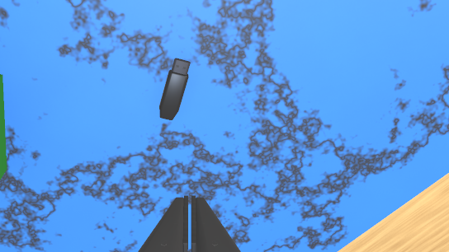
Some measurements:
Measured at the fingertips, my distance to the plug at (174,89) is 113 mm.
